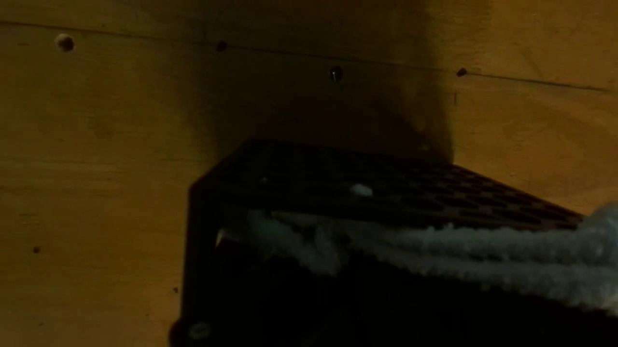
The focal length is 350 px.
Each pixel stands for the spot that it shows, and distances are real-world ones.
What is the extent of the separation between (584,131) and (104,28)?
1.003 ft

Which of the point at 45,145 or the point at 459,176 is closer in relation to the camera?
the point at 459,176

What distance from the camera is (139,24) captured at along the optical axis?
0.206 metres

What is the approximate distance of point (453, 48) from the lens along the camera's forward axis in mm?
216

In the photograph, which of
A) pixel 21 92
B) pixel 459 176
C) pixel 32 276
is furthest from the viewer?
pixel 32 276

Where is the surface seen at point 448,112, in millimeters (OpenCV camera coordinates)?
(87, -40, 225)

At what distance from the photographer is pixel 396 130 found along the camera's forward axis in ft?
0.742

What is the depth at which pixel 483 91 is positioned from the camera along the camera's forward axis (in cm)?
22.3

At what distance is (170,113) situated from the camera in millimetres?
218

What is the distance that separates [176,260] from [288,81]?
14.1 cm

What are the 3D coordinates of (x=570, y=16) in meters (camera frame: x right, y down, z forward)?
(0.158, -0.097, 0.215)

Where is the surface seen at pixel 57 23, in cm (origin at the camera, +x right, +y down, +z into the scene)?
(-14.6, -8.8, 20.5)

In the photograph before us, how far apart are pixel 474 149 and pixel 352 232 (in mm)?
155

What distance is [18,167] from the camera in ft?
0.728

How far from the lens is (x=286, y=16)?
0.682 feet

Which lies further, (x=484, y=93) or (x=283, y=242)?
(x=484, y=93)

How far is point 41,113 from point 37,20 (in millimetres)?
54

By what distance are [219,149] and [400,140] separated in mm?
116

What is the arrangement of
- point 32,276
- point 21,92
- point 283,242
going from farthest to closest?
point 32,276, point 21,92, point 283,242

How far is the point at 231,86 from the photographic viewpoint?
216 mm

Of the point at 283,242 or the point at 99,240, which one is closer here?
the point at 283,242

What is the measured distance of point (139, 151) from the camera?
22.3cm

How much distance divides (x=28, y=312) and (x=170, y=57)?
201mm
